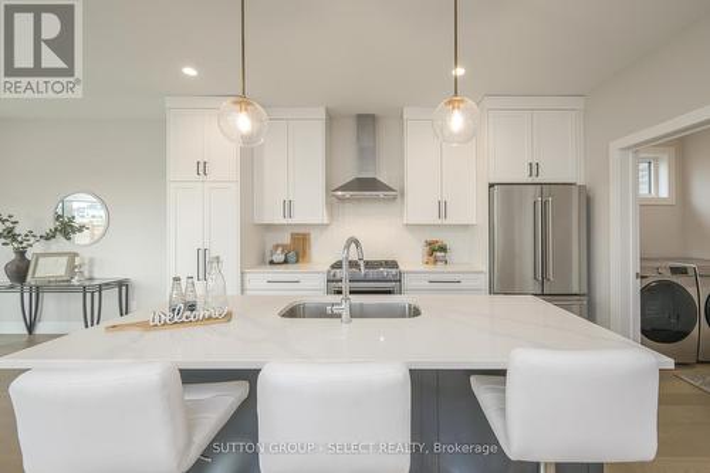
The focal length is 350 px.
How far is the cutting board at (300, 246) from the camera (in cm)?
405.9
